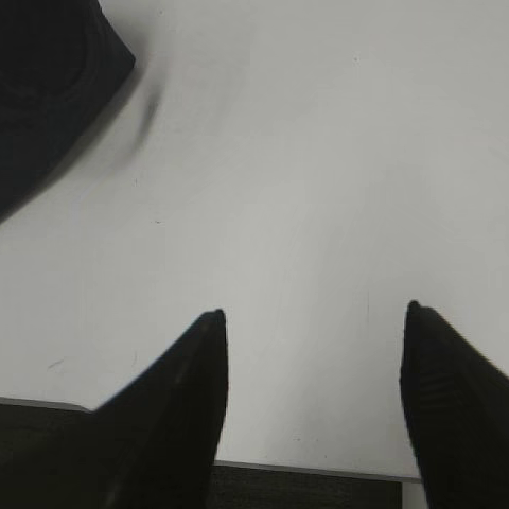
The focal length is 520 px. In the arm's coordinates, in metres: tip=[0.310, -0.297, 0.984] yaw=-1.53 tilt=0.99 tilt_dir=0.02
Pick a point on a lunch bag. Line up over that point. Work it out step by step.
Lunch bag: pixel (37, 95)
Where the gripper would land: (300, 478)
Error right in the picture ~ -0.183 m
Error up in the picture ~ 0.237 m
Picture right, in the arm's axes = (cos(yaw), sin(yaw)) = (cos(-1.53), sin(-1.53)) = (0.041, -0.999)
Picture up, in the arm's axes = (-sin(yaw), cos(yaw)) = (0.999, 0.041)
Move = error right * picture right + error up * picture up = -0.183 * (0.041, -0.999) + 0.237 * (0.999, 0.041) = (0.229, 0.193) m
Target = tip + move = (0.310, -0.297) + (0.229, 0.193) = (0.539, -0.104) m
Distance to move = sqrt(0.229**2 + 0.193**2) = 0.299 m
Lined up before the move (within 0.02 m)? 0.299 >= 0.02, so no
